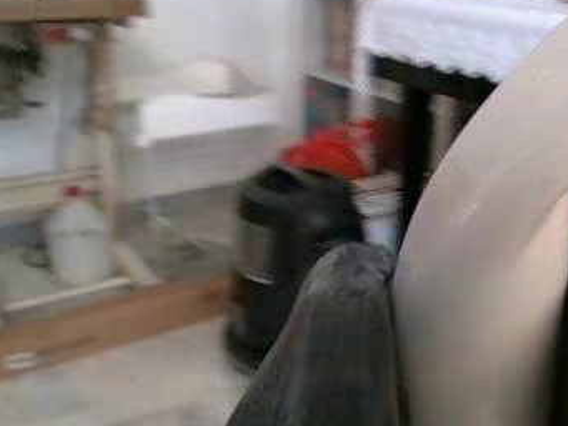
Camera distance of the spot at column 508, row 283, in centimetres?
In this image, the depth of the spot at column 508, row 283 is roughly 6.5 cm.
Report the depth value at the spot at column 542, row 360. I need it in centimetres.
From the viewpoint of this photo, the spot at column 542, row 360 is 7.0 cm away.
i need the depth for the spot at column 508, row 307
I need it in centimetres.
The depth of the spot at column 508, row 307 is 6.6 cm.
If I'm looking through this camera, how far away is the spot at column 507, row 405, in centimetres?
The spot at column 507, row 405 lies at roughly 7.2 cm from the camera.
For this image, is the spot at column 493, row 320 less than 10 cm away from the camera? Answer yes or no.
Yes.
